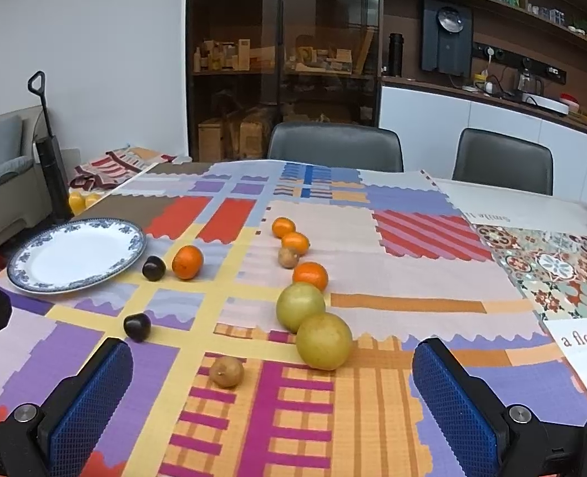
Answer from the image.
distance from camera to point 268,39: 1.33 metres
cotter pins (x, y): no cotter pins in view
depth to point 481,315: 0.36 metres
